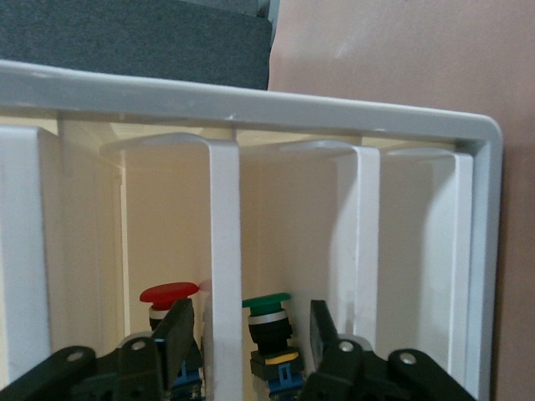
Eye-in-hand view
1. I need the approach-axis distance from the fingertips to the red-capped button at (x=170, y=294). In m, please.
0.035
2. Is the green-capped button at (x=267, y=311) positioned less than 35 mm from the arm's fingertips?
No
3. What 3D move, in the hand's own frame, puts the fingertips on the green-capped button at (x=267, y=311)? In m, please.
right: 0.009, down: 0.020 and forward: 0.065
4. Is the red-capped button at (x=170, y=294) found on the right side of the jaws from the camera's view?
No
